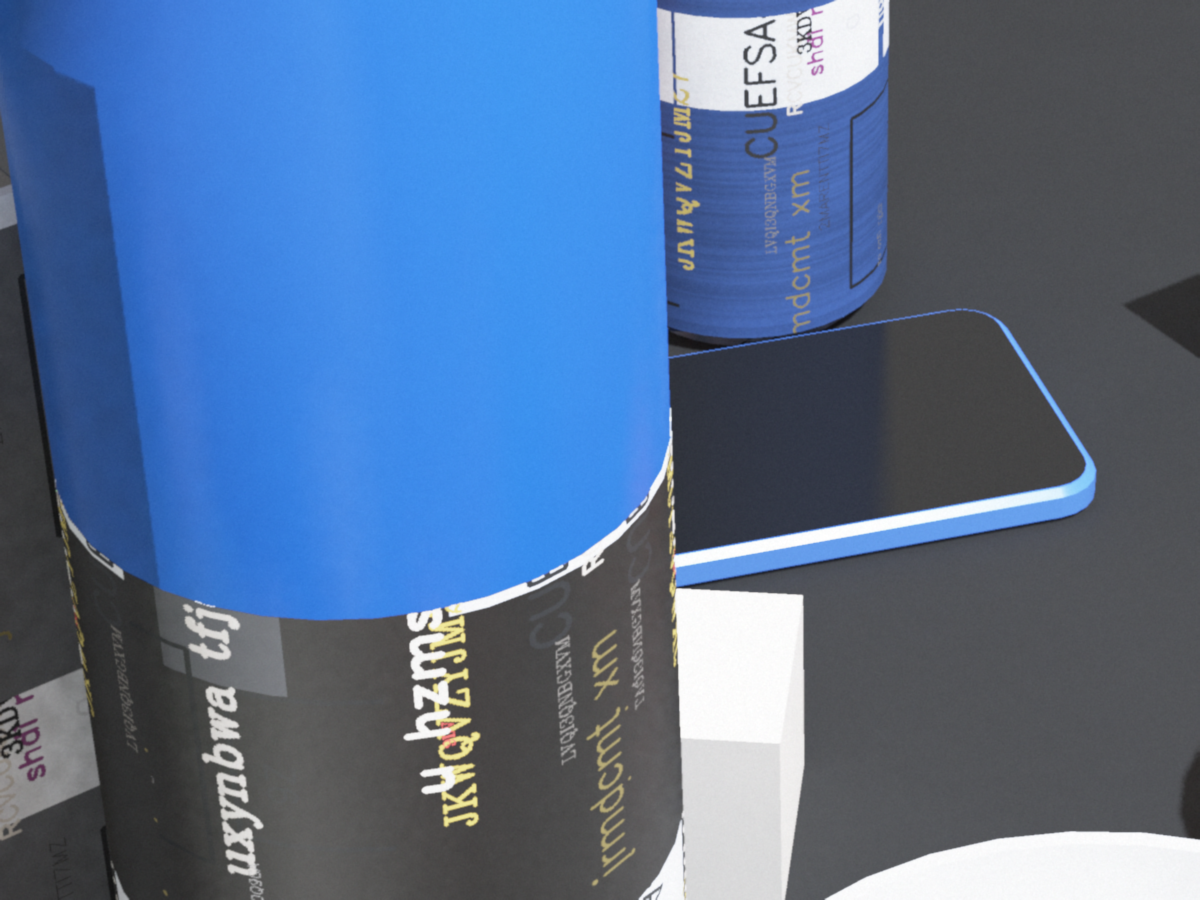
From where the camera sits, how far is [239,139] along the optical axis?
0.447 meters

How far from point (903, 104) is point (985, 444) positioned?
0.531 feet

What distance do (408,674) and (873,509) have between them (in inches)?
10.84

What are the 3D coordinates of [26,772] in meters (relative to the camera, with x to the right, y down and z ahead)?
(-0.087, 0.049, 0.558)

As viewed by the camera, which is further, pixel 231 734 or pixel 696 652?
pixel 696 652

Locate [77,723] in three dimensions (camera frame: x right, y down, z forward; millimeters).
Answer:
(-80, 42, 560)

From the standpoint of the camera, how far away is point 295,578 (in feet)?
1.591

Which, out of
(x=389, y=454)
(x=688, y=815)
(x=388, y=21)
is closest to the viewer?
(x=388, y=21)

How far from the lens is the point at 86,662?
1.731 feet

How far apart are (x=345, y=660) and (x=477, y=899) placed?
0.156 ft

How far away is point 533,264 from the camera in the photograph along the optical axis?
468 millimetres

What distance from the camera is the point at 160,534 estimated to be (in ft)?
1.605

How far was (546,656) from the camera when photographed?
50.2 centimetres

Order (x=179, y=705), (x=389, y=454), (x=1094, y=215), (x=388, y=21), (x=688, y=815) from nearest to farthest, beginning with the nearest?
(x=388, y=21) < (x=389, y=454) < (x=179, y=705) < (x=688, y=815) < (x=1094, y=215)

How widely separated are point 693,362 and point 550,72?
0.351 metres

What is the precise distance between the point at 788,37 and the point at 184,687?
1.023 feet

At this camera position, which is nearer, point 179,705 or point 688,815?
point 179,705

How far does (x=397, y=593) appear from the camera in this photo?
19.15 inches

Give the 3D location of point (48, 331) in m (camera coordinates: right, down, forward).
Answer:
(-0.073, -0.016, 0.490)

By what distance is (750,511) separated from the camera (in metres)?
0.757

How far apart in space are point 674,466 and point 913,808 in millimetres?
112

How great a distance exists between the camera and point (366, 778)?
1.652ft

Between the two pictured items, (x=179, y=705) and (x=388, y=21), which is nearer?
(x=388, y=21)
